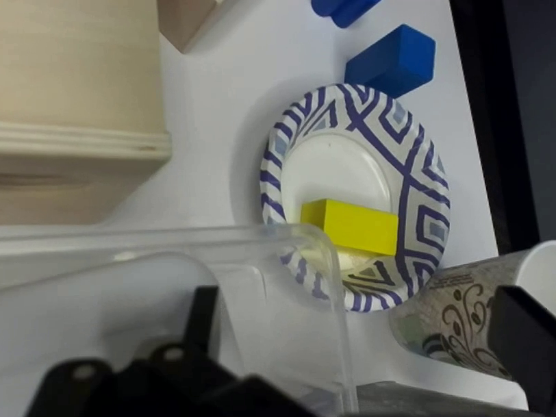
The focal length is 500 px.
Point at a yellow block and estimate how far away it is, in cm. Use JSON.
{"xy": [359, 228], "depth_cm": 32.8}
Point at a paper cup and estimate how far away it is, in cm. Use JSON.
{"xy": [441, 319], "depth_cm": 31.8}
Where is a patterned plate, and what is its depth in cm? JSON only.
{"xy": [347, 111], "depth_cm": 34.2}
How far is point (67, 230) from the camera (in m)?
0.276
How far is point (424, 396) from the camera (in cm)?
30.9
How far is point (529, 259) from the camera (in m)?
0.277
